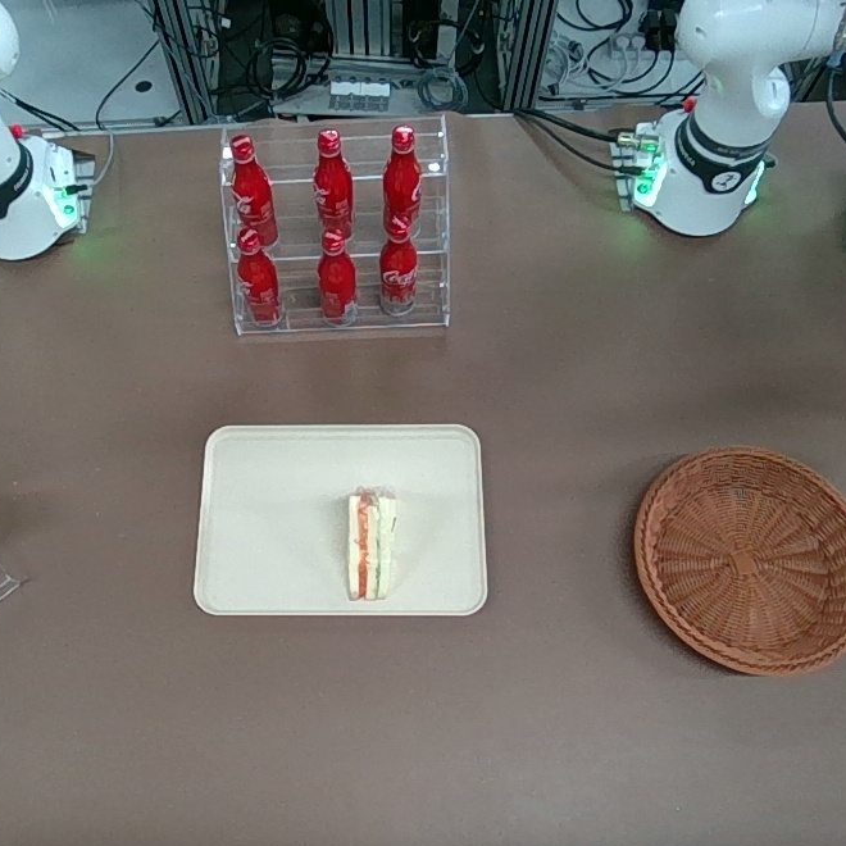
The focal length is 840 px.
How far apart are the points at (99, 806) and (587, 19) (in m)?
2.326
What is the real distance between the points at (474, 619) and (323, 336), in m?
0.461
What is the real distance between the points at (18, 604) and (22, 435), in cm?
24.4
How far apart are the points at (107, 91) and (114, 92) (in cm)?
2.4
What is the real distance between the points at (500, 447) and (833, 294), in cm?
54.5
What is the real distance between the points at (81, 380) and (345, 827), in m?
0.708
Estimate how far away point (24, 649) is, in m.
1.078
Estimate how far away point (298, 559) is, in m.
1.102
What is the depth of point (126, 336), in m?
1.247
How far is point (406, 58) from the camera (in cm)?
215.0
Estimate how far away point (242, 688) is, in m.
1.044
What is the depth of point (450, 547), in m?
1.099
